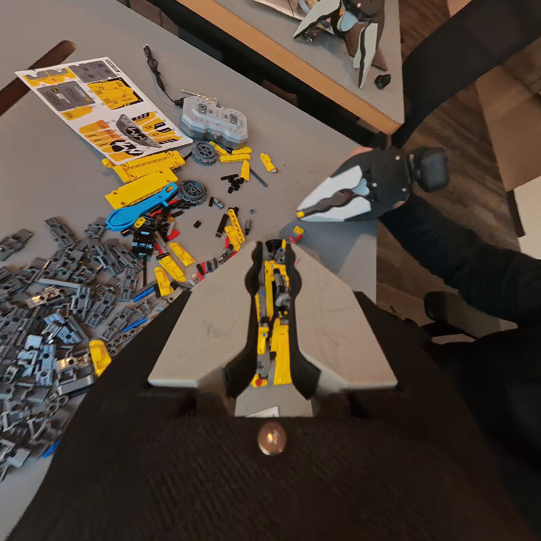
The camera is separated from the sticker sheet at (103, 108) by 35.5cm.
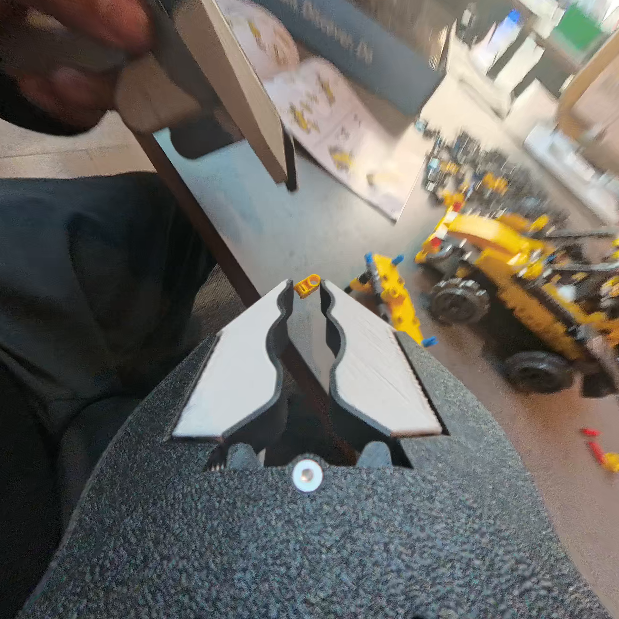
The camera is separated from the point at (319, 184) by 22.6cm.
